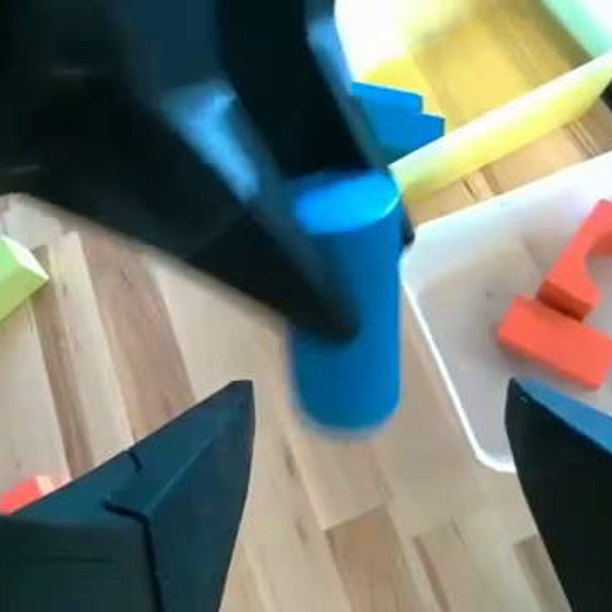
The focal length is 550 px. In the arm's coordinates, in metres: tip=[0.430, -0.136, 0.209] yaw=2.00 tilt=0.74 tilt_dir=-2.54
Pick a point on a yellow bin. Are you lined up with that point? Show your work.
Yellow bin: at (510, 77)
Spot straight below the gripper: (411, 477)
Gap right in the picture ≈ 0.080 m
Gap up in the picture ≈ 0.262 m
Picture right, in the arm's axes = (cos(yaw), sin(yaw)) = (cos(2.00), sin(2.00)) = (-0.416, 0.909)
Picture up, in the arm's axes = (-sin(yaw), cos(yaw)) = (-0.909, -0.416)
Move = gap right · picture right + gap up · picture up = 0.080 · (-0.416, 0.909) + 0.262 · (-0.909, -0.416) = (-0.271, -0.036) m
New position = tip + move = (0.430, -0.136) + (-0.271, -0.036) = (0.159, -0.172) m
Distance to move = √((-0.271)² + (-0.036)²) = 0.273 m
Lined up (within 0.02 m)? 0.273 ≥ 0.02, so no
